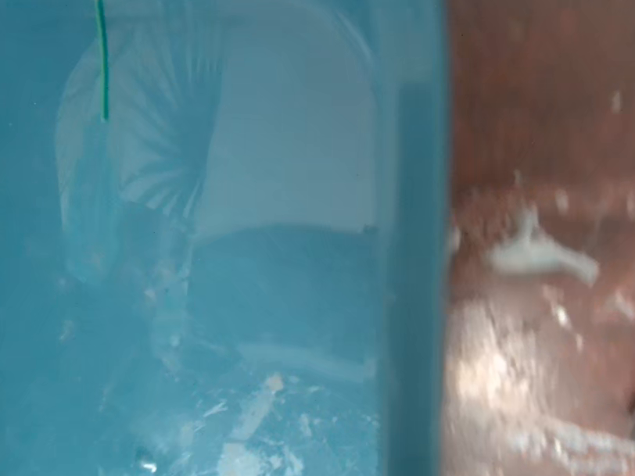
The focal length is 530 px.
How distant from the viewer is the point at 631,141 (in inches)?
4.24

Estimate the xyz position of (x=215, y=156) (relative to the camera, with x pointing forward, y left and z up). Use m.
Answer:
(0.123, 0.021, 0.016)

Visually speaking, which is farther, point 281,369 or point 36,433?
point 36,433

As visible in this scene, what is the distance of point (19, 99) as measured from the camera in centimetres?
13.3

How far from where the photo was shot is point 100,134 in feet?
0.425

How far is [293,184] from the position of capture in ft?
0.391

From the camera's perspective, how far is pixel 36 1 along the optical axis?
0.126 m

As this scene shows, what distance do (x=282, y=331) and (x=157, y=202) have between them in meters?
0.039

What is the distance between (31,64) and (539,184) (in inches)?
4.48

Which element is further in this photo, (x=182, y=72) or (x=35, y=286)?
(x=35, y=286)

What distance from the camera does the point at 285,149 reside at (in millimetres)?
118

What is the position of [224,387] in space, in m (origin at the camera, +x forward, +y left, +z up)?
(0.135, 0.023, -0.036)

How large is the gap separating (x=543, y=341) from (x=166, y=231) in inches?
3.73

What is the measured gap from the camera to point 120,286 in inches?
5.36

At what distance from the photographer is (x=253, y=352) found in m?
0.130

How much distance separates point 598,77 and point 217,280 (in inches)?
3.67

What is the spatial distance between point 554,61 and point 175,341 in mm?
105

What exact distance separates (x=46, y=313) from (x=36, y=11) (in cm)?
6.4

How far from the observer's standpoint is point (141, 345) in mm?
138

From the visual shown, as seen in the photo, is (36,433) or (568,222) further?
(36,433)

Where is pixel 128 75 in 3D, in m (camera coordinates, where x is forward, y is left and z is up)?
(0.125, 0.039, 0.031)
